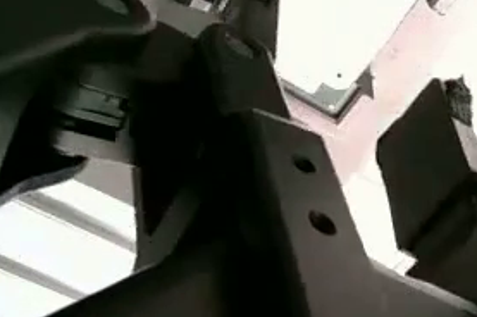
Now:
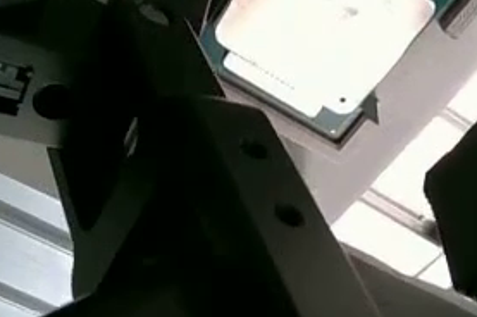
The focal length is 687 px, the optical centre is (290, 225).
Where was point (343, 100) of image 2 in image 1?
[340, 76]
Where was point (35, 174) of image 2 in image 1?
hidden
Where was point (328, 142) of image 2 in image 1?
[326, 116]
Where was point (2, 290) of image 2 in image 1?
[21, 271]
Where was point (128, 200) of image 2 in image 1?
moved
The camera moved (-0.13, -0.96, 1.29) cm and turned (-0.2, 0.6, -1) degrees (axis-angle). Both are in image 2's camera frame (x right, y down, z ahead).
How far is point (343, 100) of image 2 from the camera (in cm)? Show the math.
In image 1: (340, 76)
Lens distortion: small
Corrected for the turn = (340, 76) rotated by (0.2, -0.6, 1) degrees = (335, 74)
Disparity in y = 74 - 100 = -26 px
Pixels from centre = 74 - 225 = -151 px
Depth = (focal length * move down - pixels from centre * move ahead) / disparity = (687 * (-0.96) - (-151) * 1.29) / (-26) = (-659.52 - (-194.79)) / (-26) = -464.73 / (-26) = 17.9 cm
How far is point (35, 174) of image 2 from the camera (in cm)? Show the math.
In image 1: hidden, so can't triangulate
Depth by eye: about 22.5 cm
